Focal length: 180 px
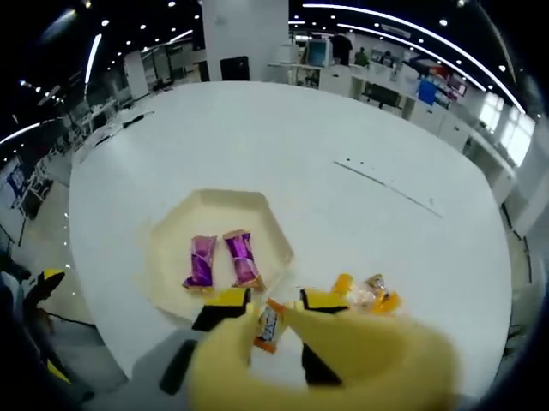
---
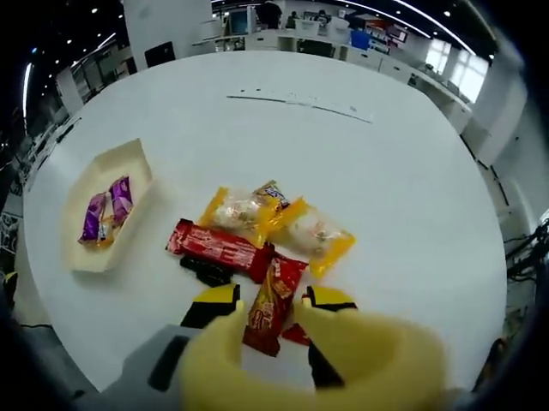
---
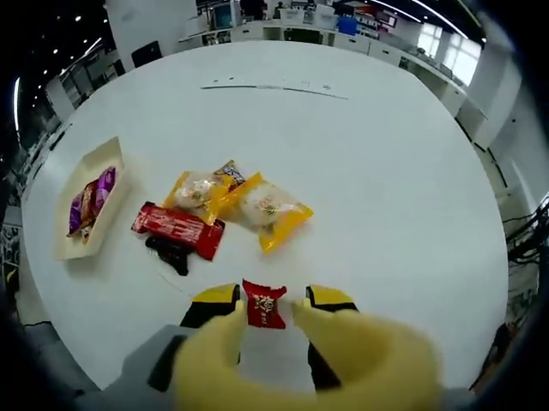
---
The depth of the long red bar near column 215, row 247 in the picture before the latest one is 14.4 cm.
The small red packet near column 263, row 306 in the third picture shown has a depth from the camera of 11.3 cm.
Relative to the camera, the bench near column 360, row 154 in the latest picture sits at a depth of 20.1 cm.
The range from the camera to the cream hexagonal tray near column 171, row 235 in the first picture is 25.4 cm.
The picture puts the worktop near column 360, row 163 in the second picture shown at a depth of 22.1 cm.
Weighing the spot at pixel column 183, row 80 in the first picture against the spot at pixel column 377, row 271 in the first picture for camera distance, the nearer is the spot at pixel column 377, row 271 in the first picture.
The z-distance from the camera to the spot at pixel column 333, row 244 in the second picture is 14.1 cm.
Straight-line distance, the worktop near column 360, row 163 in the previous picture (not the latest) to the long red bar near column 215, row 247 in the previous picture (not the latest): 20.7 cm.
